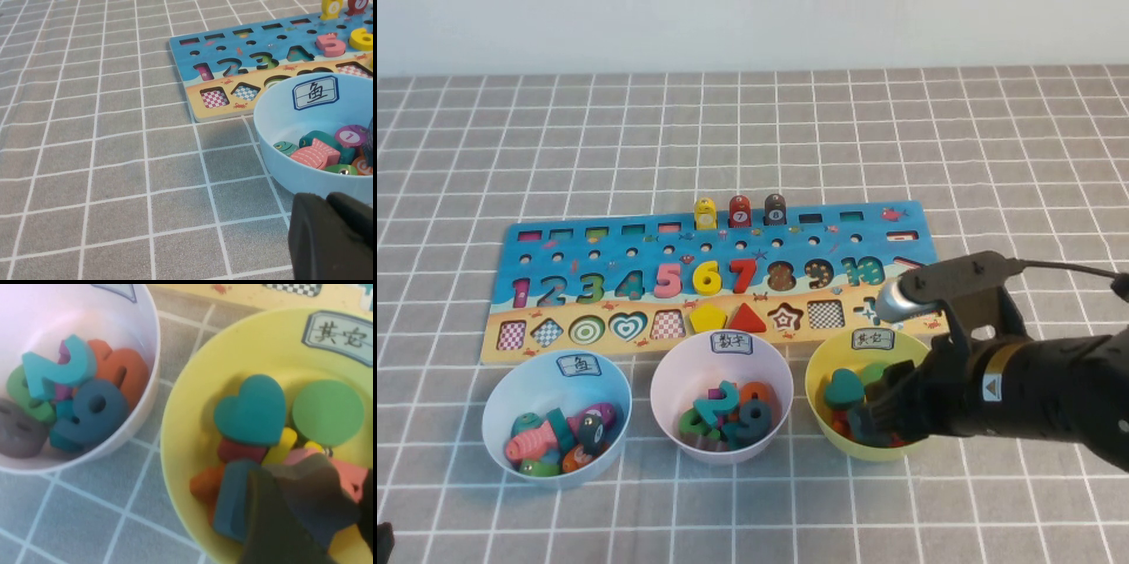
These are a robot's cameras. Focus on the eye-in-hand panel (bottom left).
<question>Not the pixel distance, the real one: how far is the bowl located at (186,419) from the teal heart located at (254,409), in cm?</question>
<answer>3.3</answer>
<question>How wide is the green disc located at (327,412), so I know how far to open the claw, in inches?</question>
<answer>1.3</answer>
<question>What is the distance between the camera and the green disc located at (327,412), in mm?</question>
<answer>175</answer>
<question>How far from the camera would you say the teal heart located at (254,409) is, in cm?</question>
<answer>17.1</answer>
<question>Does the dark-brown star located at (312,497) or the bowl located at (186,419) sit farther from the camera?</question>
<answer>bowl</answer>
